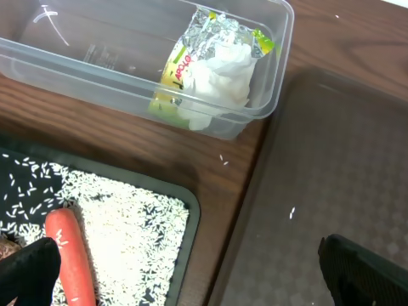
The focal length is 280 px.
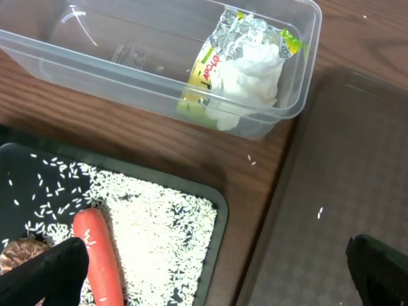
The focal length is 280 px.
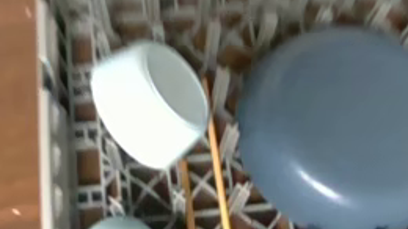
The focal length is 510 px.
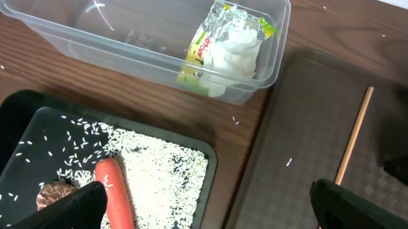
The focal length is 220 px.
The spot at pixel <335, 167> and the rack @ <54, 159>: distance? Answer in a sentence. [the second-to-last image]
The vector from the spot at pixel <335, 167> to the rack @ <54, 159> has a length of 0.232 m.

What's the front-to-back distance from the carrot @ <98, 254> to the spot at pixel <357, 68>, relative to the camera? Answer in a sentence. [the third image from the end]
Compared with the carrot @ <98, 254>, the spot at pixel <357, 68> is farther from the lens by 0.100 m.

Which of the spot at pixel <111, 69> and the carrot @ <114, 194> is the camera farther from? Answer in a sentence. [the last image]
Ranking the spot at pixel <111, 69> and the carrot @ <114, 194> by depth, the farther comes out as the spot at pixel <111, 69>.

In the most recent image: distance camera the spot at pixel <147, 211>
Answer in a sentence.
Measured from the camera, the spot at pixel <147, 211> is 0.276 m away.

